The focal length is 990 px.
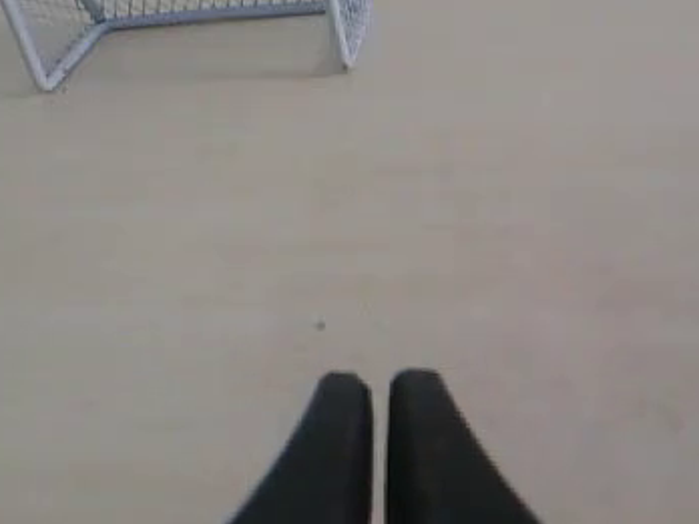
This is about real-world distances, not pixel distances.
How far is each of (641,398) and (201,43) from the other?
1.322ft

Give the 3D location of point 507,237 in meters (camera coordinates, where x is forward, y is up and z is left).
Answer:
(0.427, 0.010, -0.068)

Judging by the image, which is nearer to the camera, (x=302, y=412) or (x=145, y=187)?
(x=302, y=412)

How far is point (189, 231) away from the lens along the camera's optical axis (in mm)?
474

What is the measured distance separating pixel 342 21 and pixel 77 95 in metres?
0.173

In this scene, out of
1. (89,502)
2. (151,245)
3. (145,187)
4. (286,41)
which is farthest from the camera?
(286,41)

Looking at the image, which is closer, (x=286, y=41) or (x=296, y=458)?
(x=296, y=458)

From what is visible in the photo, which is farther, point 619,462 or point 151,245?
point 151,245

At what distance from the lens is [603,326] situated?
1.233 ft

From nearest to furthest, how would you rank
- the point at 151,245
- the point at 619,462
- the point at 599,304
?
the point at 619,462 < the point at 599,304 < the point at 151,245

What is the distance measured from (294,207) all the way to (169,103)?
0.490 ft

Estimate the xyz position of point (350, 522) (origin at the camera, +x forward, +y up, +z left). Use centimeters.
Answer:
(8.6, -2.2, 0.0)

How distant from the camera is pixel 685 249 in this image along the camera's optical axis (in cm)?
40.0

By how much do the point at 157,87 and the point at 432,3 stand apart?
0.602 ft

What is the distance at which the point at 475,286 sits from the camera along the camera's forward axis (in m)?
0.407

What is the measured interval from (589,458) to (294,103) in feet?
0.960

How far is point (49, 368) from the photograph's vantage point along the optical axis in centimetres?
41.6

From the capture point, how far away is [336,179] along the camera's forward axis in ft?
1.597

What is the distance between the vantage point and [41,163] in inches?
21.71

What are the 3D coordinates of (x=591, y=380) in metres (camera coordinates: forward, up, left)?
(0.356, -0.042, -0.087)

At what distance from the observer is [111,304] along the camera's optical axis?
1.448 feet

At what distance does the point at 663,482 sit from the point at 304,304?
16.3 centimetres

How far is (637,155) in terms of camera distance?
0.456 m
